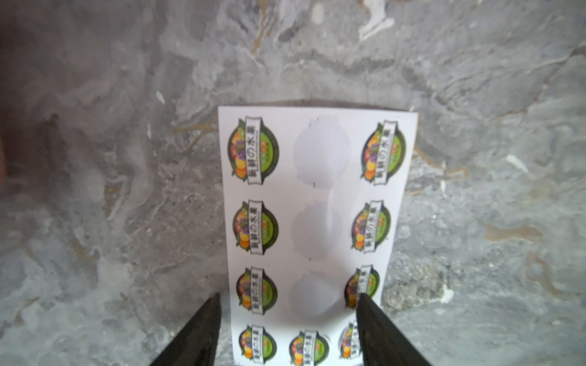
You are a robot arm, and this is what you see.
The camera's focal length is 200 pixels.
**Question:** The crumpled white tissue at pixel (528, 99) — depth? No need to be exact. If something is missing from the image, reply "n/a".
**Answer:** n/a

**Question:** what depth is pixel (451, 191) at
No need to be exact.
**Answer:** 86 millimetres

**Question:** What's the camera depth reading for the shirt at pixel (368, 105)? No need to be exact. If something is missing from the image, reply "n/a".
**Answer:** n/a

**Question:** please estimate depth for the sticker sheet at pixel (316, 206)
No need to be exact. If something is missing from the image, reply "n/a".
**Answer:** 84 millimetres

**Question:** What's the straight distance from pixel (412, 310) over to pixel (472, 145)? No need to be exact.
**Answer:** 79 millimetres

